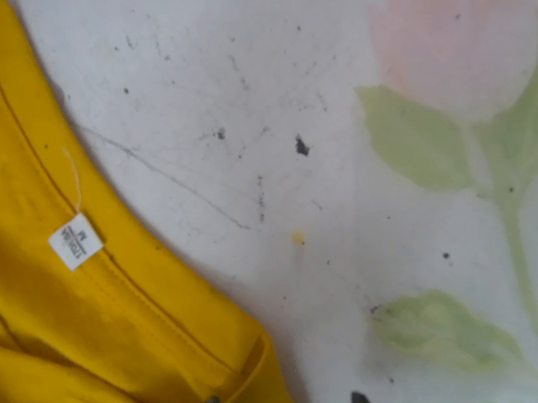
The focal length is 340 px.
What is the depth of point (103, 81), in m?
0.11
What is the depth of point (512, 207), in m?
0.09
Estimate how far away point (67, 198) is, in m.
0.11
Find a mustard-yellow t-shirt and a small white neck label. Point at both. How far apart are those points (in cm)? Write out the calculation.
Mustard-yellow t-shirt: at (13, 377), depth ~ 12.3 cm
Small white neck label: at (73, 240), depth ~ 11.4 cm
Offset in the image plane ~ 5.5 cm
Depth offset = 12.3 - 11.4 = 0.9 cm
Distance = sqrt(offset in the image plane**2 + depth offset**2) = sqrt(5.5**2 + 0.9**2) = 5.6 cm
